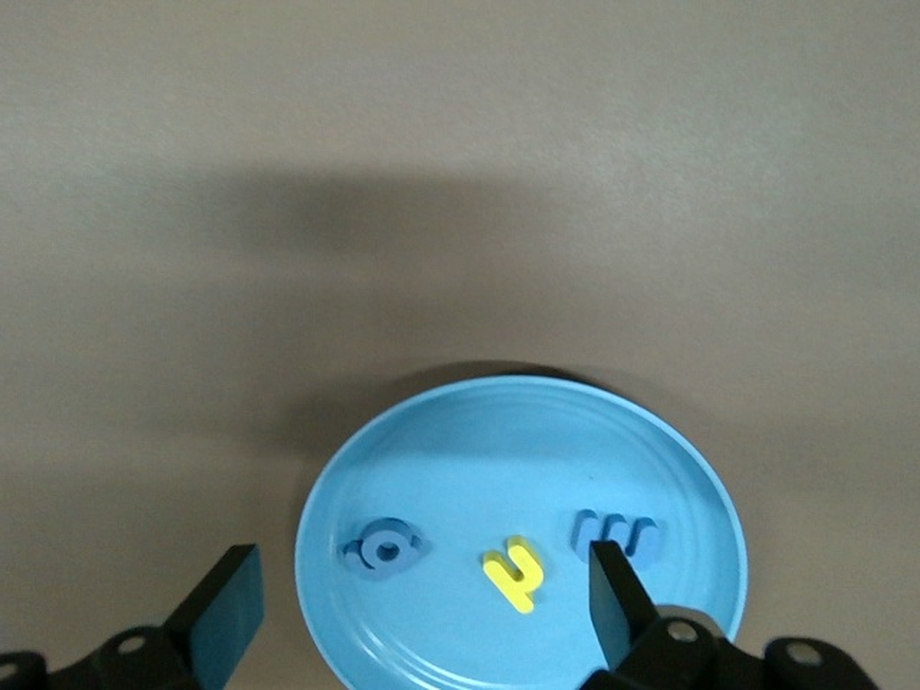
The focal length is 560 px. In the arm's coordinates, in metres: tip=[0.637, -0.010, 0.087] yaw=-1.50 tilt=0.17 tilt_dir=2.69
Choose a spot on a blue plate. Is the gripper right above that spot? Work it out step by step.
Blue plate: at (477, 463)
Where the gripper would land: (452, 432)
Offset right in the image: about 0.011 m
Offset up in the image: about -0.016 m
Image right, in the arm's axes = (cos(yaw), sin(yaw)) = (cos(-1.50), sin(-1.50)) = (0.071, -0.997)
Image up, in the arm's axes = (-sin(yaw), cos(yaw)) = (0.997, 0.071)
Move = offset right * image right + offset up * image up = 0.011 * (0.071, -0.997) + (-0.016) * (0.997, 0.071) = (-0.015, -0.012) m
New position = tip + move = (0.637, -0.010) + (-0.015, -0.012) = (0.622, -0.022) m
Distance to move = sqrt((-0.015)^2 + (-0.012)^2) = 0.019 m
Lined up (within 0.02 m)? 0.019 < 0.02, so yes
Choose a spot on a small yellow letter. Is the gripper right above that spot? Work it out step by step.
Small yellow letter: at (522, 581)
Where the gripper would land: (452, 432)
Offset right in the image: about 0.032 m
Offset up in the image: about -0.071 m
Image right, in the arm's axes = (cos(yaw), sin(yaw)) = (cos(-1.50), sin(-1.50)) = (0.071, -0.997)
Image up, in the arm's axes = (-sin(yaw), cos(yaw)) = (0.997, 0.071)
Move = offset right * image right + offset up * image up = 0.032 * (0.071, -0.997) + (-0.071) * (0.997, 0.071) = (-0.069, -0.037) m
New position = tip + move = (0.637, -0.010) + (-0.069, -0.037) = (0.568, -0.047) m
Distance to move = sqrt((-0.069)^2 + (-0.037)^2) = 0.078 m
Lined up (within 0.02 m)? 0.078 >= 0.02, so no
